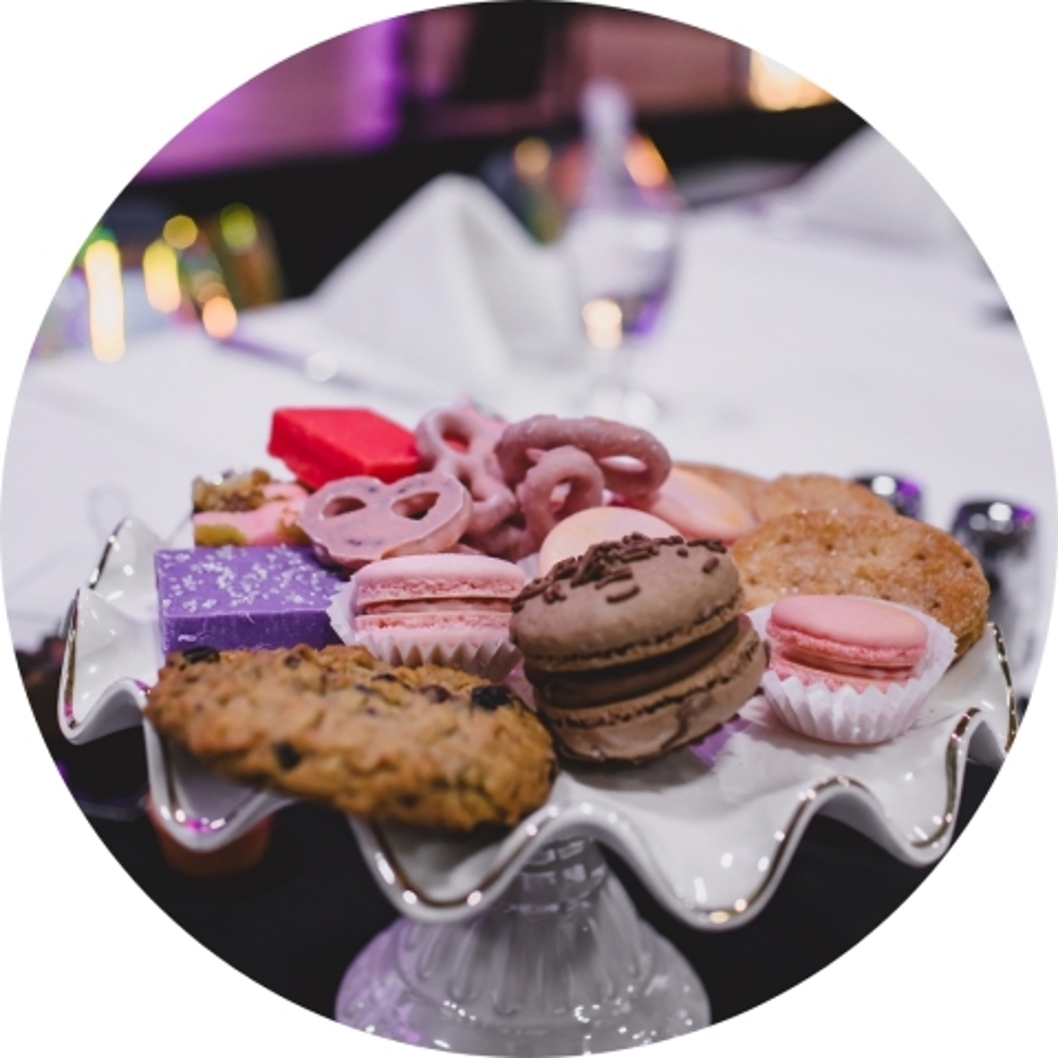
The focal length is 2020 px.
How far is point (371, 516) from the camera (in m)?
0.537
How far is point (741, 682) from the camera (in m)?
0.462
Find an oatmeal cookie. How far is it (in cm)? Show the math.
Location: (358, 735)
Endpoints: (150, 695), (552, 770)
Span in the image = √((552 − 150)² + (770 − 695)²) = 409 px
True span ≈ 8.7 cm
Depth = focal length × true span ÷ span in the image = 2020 × 8.7 ÷ 409 = 43.0 cm
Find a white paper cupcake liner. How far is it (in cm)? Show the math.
Location: (851, 702)
Endpoints: (772, 708), (942, 675)
Span in the image = √((942 − 772)² + (708 − 675)²) = 173 px
True span ≈ 4.1 cm
Depth = focal length × true span ÷ span in the image = 2020 × 4.1 ÷ 173 = 47.9 cm
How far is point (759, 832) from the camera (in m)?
0.446
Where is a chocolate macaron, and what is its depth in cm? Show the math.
Location: (638, 646)
Endpoints: (527, 677), (743, 616)
Span in the image = √((743 − 527)² + (677 − 616)²) = 224 px
True span ≈ 5.1 cm
Depth = focal length × true span ÷ span in the image = 2020 × 5.1 ÷ 224 = 46.0 cm
